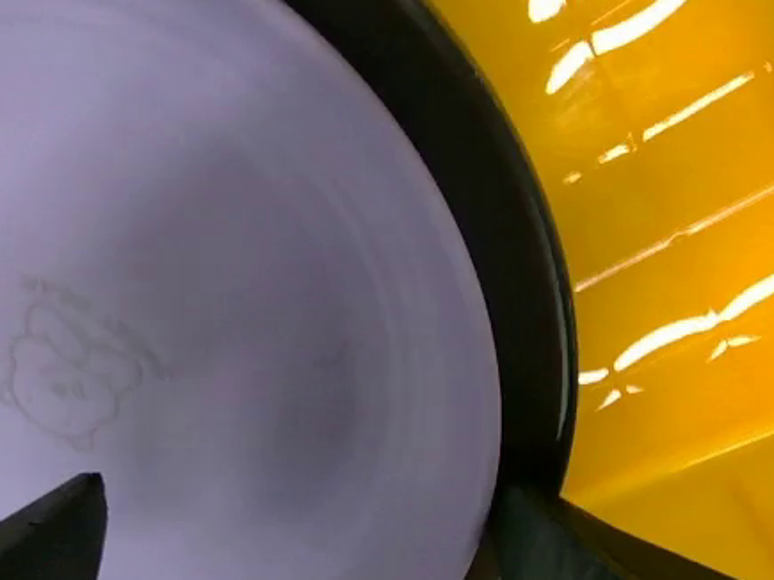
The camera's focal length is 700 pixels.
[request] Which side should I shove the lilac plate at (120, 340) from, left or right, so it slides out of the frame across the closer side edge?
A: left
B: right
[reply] B
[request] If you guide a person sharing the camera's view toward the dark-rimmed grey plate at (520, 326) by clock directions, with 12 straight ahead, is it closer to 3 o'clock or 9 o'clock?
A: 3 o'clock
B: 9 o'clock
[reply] A
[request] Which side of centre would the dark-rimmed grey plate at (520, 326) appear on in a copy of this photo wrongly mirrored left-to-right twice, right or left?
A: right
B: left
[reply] A
